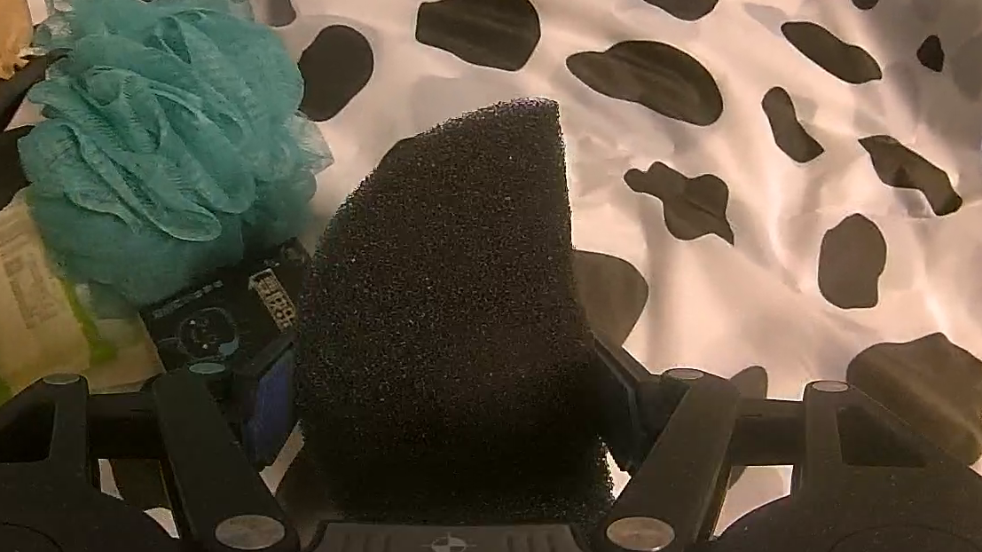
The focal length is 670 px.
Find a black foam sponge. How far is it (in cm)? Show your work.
Location: (449, 313)
Edge pixels: (297, 346), (581, 304)
Size in pixels = √((581 − 297)² + (346 − 304)²) = 287 px
Physical size ≈ 5.5 cm
Depth = focal length × physical size ÷ size in pixels = 670 × 5.5 ÷ 287 = 12.8 cm
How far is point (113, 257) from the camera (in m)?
0.221
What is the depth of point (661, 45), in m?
0.347
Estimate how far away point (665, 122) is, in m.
0.333
